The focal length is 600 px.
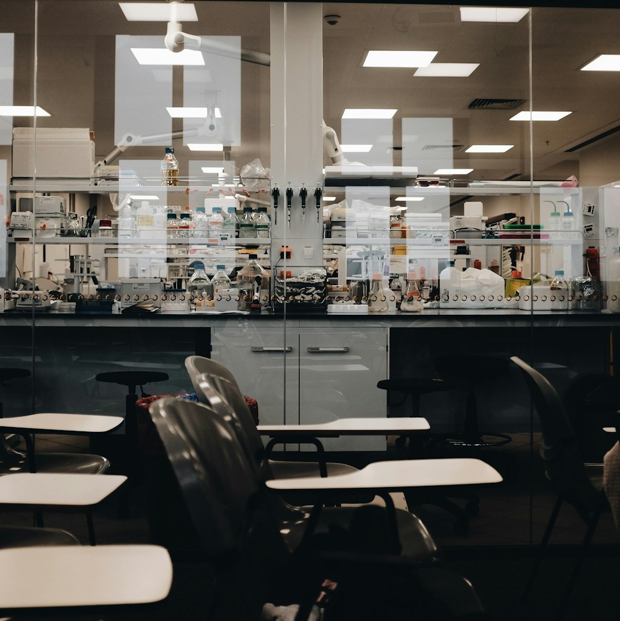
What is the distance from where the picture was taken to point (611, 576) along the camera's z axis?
2385 mm

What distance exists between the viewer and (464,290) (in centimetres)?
354

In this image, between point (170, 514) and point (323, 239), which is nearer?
point (170, 514)

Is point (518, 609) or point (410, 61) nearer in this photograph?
point (518, 609)

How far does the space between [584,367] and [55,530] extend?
269 centimetres

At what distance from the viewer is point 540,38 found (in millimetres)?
3371

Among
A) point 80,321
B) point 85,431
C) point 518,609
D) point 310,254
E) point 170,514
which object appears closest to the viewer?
point 85,431

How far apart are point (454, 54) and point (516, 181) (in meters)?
1.06

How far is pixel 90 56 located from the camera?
3.73 meters

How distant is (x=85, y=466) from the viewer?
6.98ft

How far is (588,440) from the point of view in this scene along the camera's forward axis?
3.03m

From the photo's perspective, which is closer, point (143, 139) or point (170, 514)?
point (170, 514)

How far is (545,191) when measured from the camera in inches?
130

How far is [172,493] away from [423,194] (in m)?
2.36

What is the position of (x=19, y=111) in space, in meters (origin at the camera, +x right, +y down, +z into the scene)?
(-1.55, -1.06, 3.19)

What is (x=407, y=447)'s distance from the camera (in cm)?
308

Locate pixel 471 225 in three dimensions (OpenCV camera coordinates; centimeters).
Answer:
(100, -52, 371)

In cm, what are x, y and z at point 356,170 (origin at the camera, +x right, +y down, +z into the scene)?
(30, -88, 378)

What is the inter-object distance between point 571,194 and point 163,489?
263 cm

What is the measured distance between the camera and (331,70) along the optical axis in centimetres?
368

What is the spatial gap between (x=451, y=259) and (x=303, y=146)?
1.13m

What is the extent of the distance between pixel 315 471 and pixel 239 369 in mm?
1278

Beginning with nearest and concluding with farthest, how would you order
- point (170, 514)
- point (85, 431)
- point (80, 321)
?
point (85, 431) → point (170, 514) → point (80, 321)
